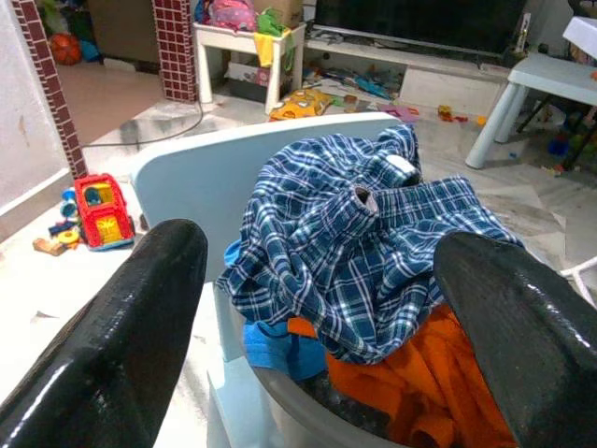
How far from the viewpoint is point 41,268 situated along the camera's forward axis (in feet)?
3.454

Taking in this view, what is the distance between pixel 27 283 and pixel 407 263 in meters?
1.108

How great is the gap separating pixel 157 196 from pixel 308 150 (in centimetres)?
17.1

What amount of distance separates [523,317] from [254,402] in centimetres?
54.6

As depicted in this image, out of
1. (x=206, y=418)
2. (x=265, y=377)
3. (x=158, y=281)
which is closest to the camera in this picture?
(x=158, y=281)

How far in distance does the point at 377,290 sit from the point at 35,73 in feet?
4.088

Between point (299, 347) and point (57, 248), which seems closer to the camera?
point (299, 347)

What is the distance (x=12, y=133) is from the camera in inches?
41.97

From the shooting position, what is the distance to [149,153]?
389 millimetres

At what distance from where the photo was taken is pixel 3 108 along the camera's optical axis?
1029 mm

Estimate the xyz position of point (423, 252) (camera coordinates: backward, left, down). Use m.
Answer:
(-0.248, -0.082, 0.019)

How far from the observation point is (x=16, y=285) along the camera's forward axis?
100.1cm

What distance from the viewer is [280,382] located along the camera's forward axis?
26.0 cm

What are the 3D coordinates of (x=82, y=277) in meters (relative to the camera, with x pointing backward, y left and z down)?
(-1.043, 0.591, 0.146)

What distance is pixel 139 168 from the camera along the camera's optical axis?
1.240 ft

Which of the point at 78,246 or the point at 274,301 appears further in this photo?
the point at 78,246

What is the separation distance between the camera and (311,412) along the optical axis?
0.242 meters

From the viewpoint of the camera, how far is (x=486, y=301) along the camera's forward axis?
0.260 ft

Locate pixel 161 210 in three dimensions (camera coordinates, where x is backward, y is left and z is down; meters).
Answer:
(-0.402, 0.145, -0.014)

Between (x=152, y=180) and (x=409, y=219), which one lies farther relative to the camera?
(x=152, y=180)

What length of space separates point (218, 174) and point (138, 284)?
36.3 cm

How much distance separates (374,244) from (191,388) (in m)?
0.755

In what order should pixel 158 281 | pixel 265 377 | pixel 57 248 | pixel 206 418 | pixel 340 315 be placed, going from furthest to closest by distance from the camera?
pixel 57 248
pixel 206 418
pixel 265 377
pixel 340 315
pixel 158 281
